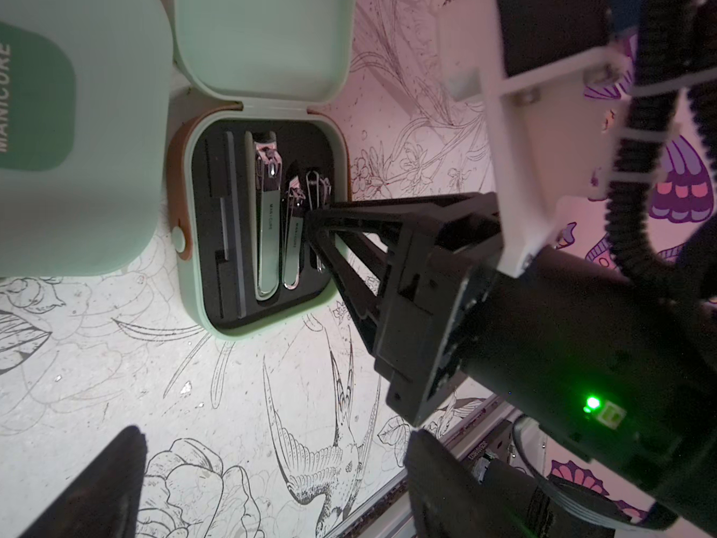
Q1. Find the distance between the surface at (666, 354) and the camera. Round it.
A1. 5 inches

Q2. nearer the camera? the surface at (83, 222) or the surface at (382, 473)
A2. the surface at (83, 222)

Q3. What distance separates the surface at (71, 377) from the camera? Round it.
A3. 5 inches

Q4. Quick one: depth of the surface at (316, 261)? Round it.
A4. 9 inches

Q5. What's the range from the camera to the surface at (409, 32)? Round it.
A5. 11 inches

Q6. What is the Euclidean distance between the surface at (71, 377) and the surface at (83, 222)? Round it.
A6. 3 inches

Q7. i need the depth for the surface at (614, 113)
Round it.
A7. 5 inches

